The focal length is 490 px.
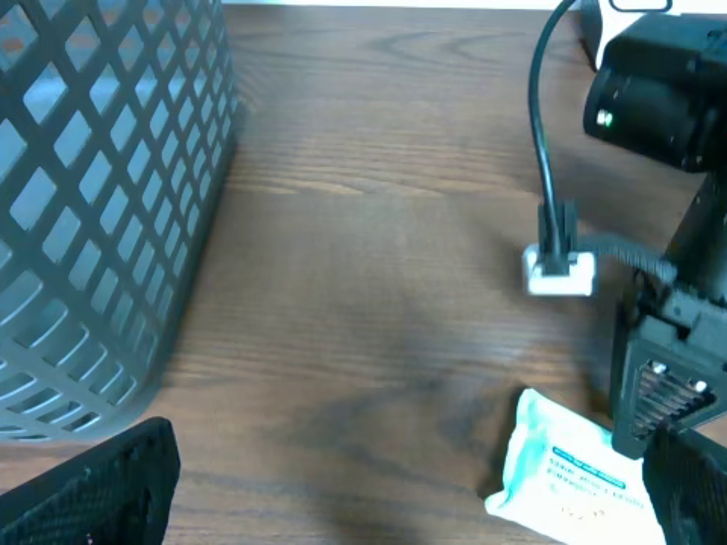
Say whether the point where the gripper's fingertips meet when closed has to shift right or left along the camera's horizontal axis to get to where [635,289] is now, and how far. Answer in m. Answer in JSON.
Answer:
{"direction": "right", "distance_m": 0.141}

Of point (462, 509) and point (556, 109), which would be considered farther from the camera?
point (556, 109)

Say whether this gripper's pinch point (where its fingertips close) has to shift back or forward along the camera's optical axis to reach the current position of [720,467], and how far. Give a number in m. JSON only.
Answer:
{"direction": "back", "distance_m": 0.026}

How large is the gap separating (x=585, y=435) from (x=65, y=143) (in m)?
0.33

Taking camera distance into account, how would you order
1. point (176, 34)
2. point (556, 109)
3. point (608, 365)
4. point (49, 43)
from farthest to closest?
point (556, 109) → point (608, 365) → point (176, 34) → point (49, 43)

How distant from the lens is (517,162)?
1.534 ft

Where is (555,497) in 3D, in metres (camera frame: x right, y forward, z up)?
(0.118, 0.291, -0.138)

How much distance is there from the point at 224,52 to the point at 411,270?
0.24 meters

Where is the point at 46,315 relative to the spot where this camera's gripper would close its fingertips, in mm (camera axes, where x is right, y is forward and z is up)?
(-146, 132, 15)

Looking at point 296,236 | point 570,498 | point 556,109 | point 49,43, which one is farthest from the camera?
point 556,109

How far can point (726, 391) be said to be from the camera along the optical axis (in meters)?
0.22

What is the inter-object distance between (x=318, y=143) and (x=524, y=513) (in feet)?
1.22

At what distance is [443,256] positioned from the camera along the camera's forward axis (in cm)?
40.7

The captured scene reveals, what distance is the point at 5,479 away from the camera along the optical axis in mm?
328

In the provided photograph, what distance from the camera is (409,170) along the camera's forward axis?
467 millimetres

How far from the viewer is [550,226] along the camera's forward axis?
0.863 feet

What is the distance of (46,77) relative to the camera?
0.675 ft

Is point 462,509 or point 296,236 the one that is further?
point 296,236

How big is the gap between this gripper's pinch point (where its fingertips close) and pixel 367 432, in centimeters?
24.5

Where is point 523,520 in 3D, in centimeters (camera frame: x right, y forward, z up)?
(9.7, 28.8, -15.0)

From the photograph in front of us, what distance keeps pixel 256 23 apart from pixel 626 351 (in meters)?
0.59

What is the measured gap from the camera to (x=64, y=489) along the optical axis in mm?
74

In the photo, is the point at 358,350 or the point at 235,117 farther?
the point at 235,117

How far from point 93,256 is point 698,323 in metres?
0.29

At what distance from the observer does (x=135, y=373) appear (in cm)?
31.0

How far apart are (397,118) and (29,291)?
384 millimetres

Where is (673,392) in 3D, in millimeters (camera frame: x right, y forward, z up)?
(164, 245, -64)
